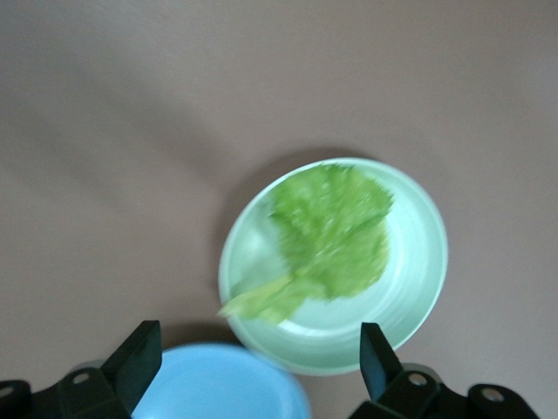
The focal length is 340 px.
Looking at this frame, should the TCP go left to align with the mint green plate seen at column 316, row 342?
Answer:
No.
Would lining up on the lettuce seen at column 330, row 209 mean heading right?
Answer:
Yes.
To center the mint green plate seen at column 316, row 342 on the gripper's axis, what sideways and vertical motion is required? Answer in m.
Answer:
right: 0.043, down: 0.074
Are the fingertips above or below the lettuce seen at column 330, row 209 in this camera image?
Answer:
Below.
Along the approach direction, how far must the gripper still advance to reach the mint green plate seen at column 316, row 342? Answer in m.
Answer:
0.150
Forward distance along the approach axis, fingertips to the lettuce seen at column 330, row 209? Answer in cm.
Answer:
12.0
